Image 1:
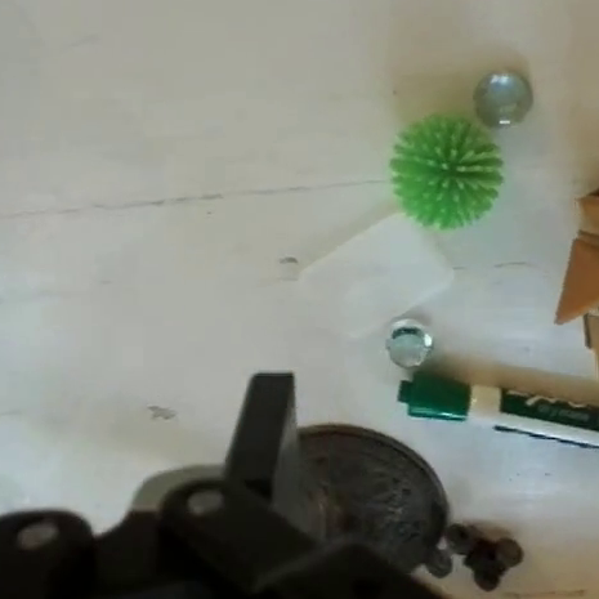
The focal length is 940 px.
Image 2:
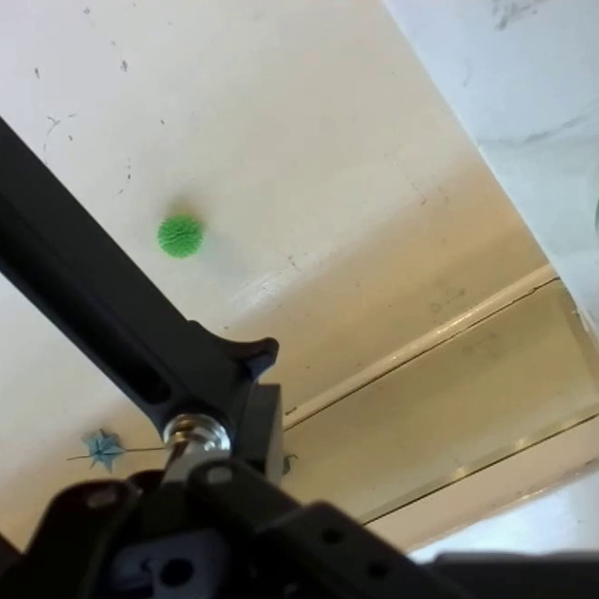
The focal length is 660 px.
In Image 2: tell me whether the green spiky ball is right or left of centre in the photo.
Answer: left
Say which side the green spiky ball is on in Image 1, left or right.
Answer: right
